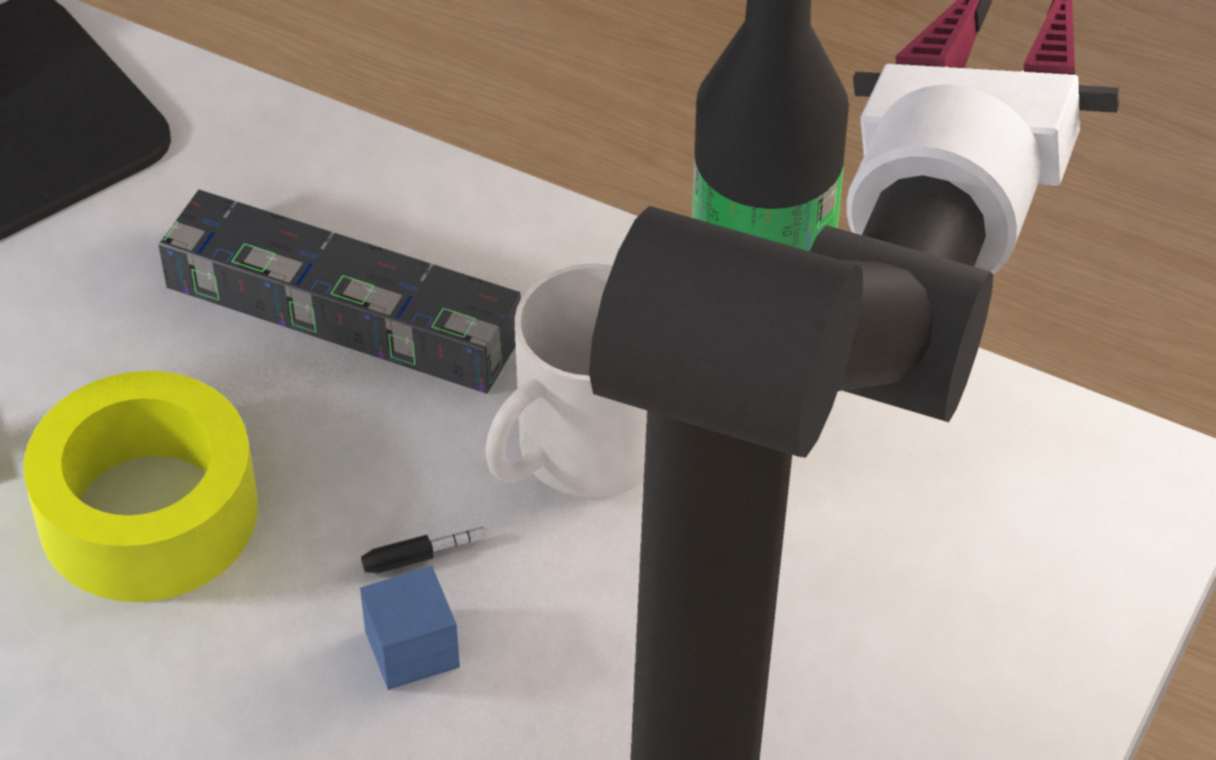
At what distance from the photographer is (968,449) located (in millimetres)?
1436

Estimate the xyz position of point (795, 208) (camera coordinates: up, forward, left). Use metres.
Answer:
(0.086, 1.345, -0.094)

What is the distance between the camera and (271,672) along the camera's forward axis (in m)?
1.345

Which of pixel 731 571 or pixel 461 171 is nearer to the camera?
pixel 731 571

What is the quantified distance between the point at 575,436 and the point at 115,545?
0.237 meters

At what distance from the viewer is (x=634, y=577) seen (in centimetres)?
138.3

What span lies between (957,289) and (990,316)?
161.7 cm

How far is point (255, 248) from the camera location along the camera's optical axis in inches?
58.26

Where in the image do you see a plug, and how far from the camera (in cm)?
(414, 550), 137.9 cm

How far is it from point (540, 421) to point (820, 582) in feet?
0.543

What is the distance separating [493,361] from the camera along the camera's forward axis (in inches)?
57.18

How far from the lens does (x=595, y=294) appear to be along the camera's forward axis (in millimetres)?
1407

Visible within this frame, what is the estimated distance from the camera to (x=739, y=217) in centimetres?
135.2

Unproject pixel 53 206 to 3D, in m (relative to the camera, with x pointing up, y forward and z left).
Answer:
(0.099, 1.541, 0.317)

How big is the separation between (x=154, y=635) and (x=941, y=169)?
1.620 ft

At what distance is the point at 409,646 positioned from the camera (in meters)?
1.317

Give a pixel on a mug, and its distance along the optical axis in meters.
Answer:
(563, 405), 1.362 meters

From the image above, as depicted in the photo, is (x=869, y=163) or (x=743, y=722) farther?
(x=869, y=163)

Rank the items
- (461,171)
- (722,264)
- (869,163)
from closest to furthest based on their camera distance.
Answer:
1. (722,264)
2. (869,163)
3. (461,171)
